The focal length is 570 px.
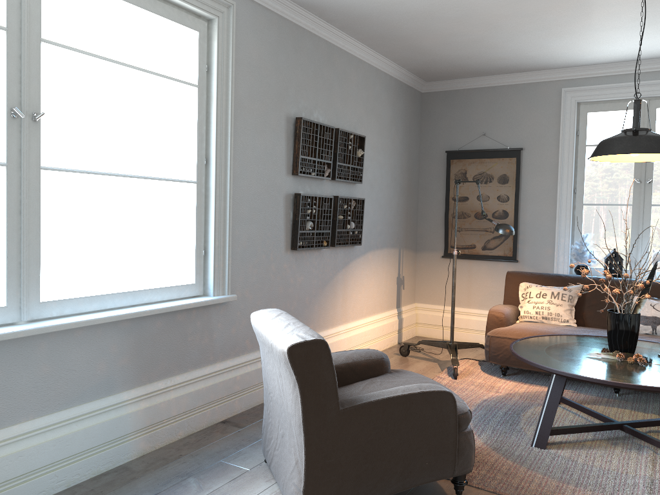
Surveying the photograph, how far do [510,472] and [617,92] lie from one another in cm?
386

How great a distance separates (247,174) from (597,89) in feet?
11.7

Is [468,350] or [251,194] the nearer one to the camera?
[251,194]

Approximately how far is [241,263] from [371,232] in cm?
189

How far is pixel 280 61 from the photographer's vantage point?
3950 millimetres

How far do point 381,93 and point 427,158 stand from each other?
1.14m

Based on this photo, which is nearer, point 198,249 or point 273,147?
point 198,249

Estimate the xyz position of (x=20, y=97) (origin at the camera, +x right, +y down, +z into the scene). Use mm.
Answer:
(-1315, -624, 2432)

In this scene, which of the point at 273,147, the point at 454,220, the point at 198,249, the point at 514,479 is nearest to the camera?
the point at 514,479

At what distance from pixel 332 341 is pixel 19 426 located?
8.65 feet

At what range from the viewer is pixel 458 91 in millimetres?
6001

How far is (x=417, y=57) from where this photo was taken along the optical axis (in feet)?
16.9

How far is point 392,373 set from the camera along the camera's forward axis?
10.0ft

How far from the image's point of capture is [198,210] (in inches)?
133

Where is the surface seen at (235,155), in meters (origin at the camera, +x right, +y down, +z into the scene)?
(-0.59, -0.56, 3.59)

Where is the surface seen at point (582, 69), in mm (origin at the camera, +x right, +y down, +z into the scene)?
(2359, -1625, 5343)

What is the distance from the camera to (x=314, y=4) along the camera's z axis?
3.94 meters

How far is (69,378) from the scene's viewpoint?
2.65 meters

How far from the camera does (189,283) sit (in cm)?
335

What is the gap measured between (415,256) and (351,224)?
64.8 inches

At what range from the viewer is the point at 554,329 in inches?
177

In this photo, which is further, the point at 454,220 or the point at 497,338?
the point at 454,220

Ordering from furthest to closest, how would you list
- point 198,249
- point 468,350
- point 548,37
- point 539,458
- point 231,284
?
point 468,350 → point 548,37 → point 231,284 → point 198,249 → point 539,458
